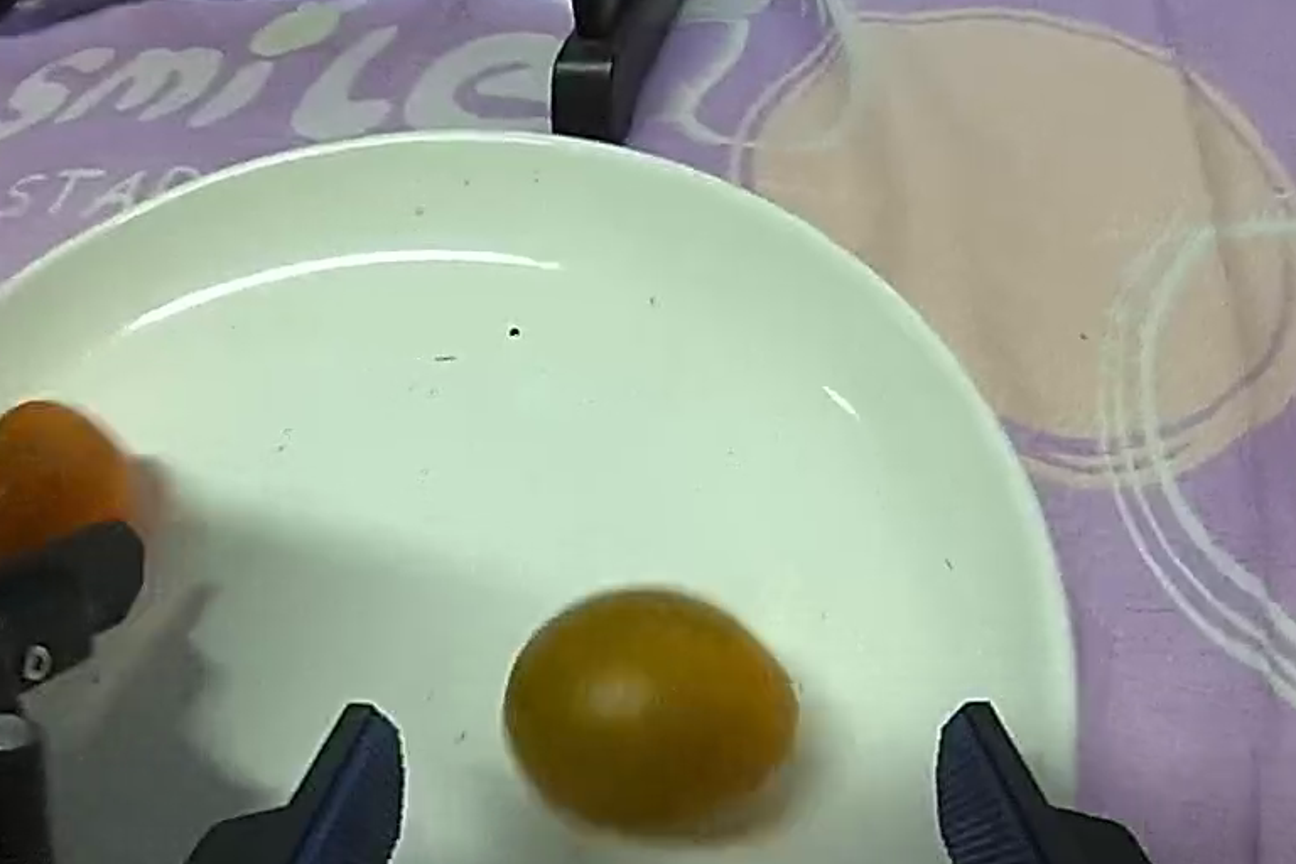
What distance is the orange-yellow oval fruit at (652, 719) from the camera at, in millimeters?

139

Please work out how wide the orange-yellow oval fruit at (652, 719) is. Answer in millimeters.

39

